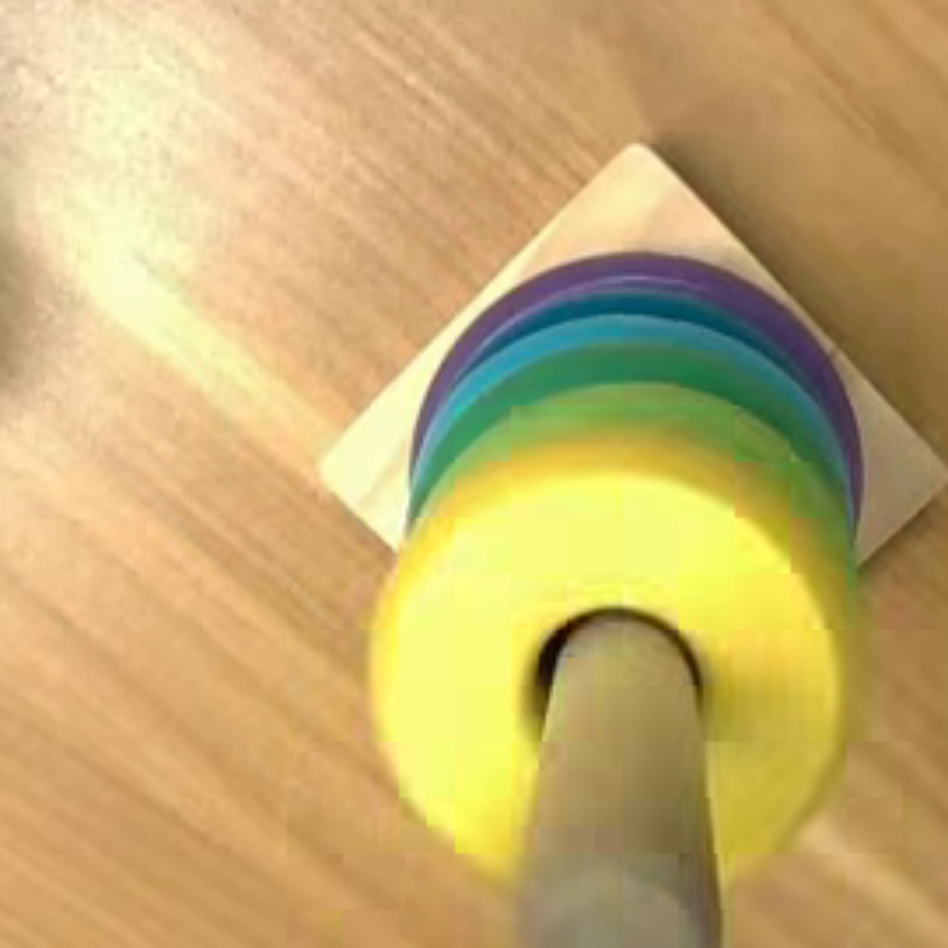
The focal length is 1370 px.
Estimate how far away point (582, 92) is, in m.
0.250
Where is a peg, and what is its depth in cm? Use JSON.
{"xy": [624, 837], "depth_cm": 9.1}
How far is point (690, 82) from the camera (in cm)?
24.9
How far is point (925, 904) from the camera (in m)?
0.291
